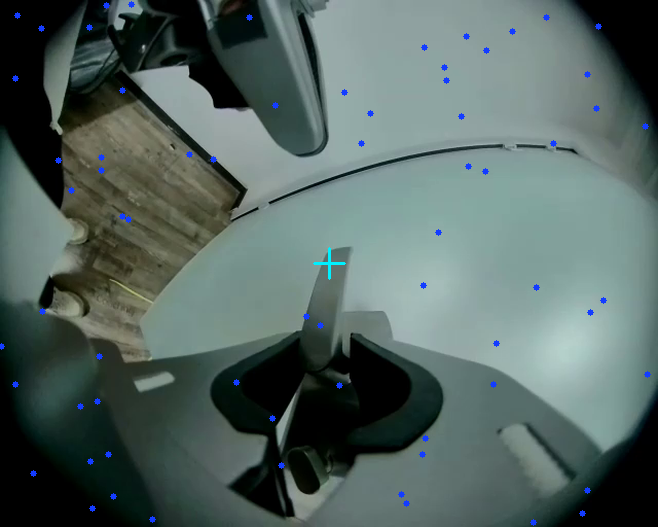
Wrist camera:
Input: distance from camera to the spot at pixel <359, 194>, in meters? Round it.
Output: 0.59 metres.
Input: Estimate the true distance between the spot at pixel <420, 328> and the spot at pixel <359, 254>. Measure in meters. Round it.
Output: 0.27 metres.
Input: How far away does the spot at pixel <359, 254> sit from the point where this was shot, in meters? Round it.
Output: 0.48 metres.
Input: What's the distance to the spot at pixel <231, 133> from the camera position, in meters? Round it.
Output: 0.60 metres.
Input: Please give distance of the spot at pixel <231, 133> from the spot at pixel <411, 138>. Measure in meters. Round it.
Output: 0.89 metres.
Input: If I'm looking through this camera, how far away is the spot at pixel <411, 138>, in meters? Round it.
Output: 0.53 metres.
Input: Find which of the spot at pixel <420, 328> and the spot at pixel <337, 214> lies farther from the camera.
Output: The spot at pixel <337, 214>.
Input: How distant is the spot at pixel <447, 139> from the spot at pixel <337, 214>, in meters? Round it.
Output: 0.60 metres.
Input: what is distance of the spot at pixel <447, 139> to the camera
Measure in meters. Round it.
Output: 0.47 metres.
